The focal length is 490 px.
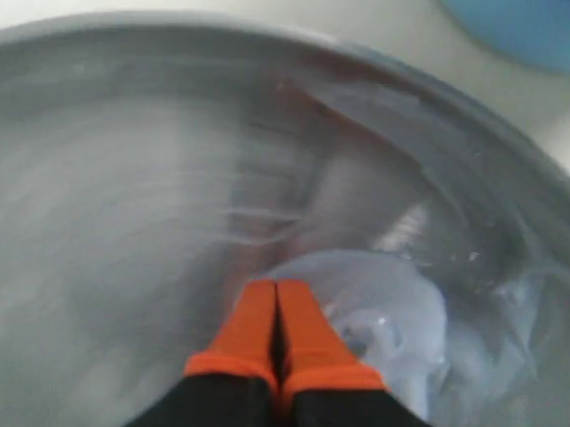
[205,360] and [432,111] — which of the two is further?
[432,111]

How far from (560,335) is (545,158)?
4.5 cm

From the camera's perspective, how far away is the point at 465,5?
0.371 ft

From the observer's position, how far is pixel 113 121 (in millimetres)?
115

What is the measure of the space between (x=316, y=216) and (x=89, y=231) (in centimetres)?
5.5

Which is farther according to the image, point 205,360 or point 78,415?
point 78,415

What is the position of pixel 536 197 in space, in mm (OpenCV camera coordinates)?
(61, -4, 121)

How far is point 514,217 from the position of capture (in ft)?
0.398

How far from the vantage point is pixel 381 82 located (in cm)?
11.4

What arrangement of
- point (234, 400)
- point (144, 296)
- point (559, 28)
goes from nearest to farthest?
point (234, 400) < point (559, 28) < point (144, 296)

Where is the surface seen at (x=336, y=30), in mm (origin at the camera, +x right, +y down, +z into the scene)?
(12, -44, 115)

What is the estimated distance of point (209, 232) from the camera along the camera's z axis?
0.394 feet

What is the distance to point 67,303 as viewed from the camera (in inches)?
4.69

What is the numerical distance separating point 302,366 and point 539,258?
7.4 cm

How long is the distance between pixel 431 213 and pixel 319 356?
5.4cm

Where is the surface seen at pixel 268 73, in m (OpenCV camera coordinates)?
(-0.004, -0.033, 0.113)

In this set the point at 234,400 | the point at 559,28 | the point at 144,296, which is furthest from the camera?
the point at 144,296

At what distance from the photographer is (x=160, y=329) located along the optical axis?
12.2 centimetres

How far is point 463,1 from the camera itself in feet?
0.370

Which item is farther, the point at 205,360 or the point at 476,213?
the point at 476,213

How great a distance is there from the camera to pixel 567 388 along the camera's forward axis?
5.06 inches

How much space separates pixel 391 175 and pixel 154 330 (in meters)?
0.070
